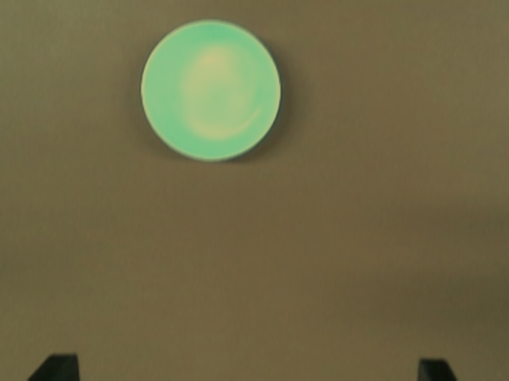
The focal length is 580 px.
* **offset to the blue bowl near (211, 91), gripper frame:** 60mm to the left, 82mm up, 380mm forward
